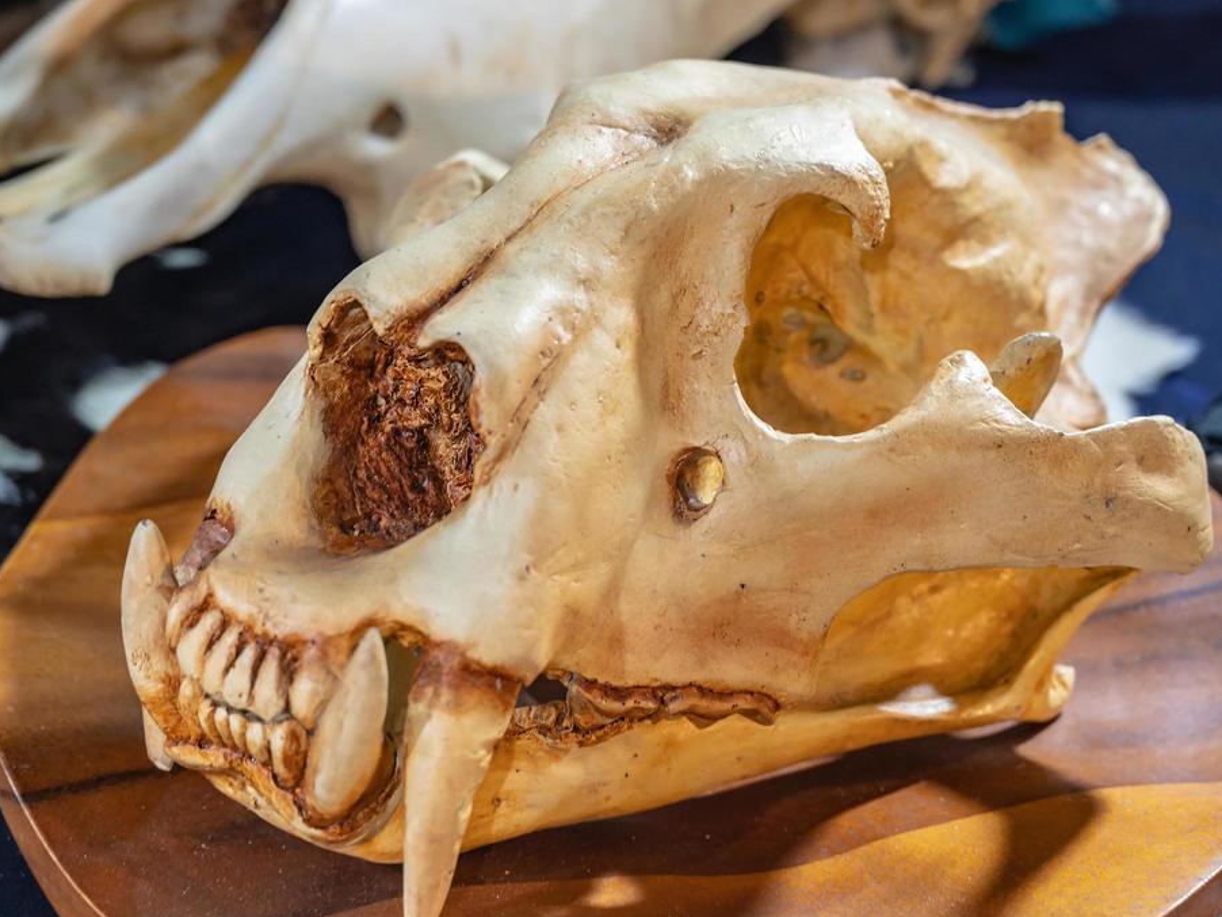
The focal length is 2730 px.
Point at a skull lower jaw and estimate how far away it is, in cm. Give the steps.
Location: (477, 733)
Opposite edges: (157, 725), (1051, 717)
Apparent size = √((1051 − 157)² + (725 − 717)²) = 894 px
Physical size ≈ 21.5 cm
Depth = focal length × physical size / apparent size = 2730 × 21.5 / 894 = 65.7 cm
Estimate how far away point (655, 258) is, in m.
0.664
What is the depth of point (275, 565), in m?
0.649
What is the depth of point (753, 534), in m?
0.667
